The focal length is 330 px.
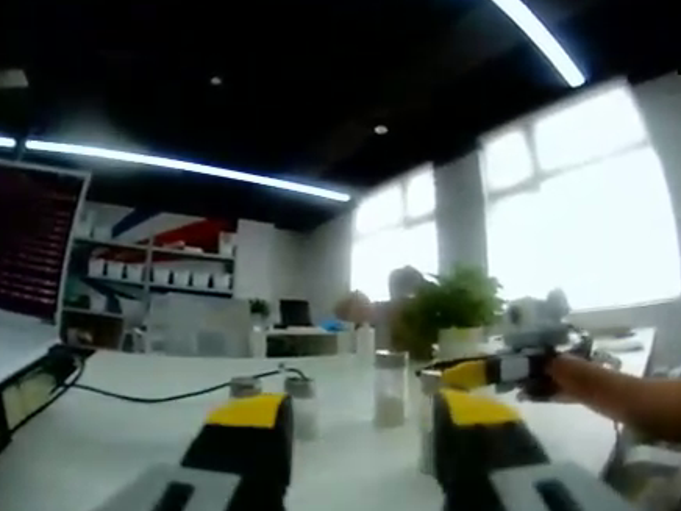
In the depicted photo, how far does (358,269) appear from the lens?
4.778 m

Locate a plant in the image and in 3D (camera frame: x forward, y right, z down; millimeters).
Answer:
(450, 305), at (1137, 401, 184)

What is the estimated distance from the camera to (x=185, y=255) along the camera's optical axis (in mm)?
4896

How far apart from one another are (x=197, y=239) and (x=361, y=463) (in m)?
5.417

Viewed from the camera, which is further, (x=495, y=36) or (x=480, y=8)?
(x=495, y=36)

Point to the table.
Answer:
[106, 444]

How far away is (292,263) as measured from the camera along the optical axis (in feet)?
19.068

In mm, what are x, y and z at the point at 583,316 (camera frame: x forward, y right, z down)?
(1950, 1838, 478)

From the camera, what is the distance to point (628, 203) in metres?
1.681

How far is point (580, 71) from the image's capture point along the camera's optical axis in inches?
63.84

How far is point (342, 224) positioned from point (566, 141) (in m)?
3.641

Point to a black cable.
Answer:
(155, 400)

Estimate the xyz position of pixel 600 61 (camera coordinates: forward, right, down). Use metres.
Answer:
(1.763, 2.223, -1.695)

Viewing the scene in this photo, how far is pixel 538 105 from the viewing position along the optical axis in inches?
94.53

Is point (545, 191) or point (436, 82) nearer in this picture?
point (545, 191)

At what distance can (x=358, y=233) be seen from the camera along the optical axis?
16.028 feet

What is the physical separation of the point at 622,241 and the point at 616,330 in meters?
0.914

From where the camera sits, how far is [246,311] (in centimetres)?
163.5

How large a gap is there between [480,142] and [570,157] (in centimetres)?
104.2

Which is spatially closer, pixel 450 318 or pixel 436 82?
pixel 450 318
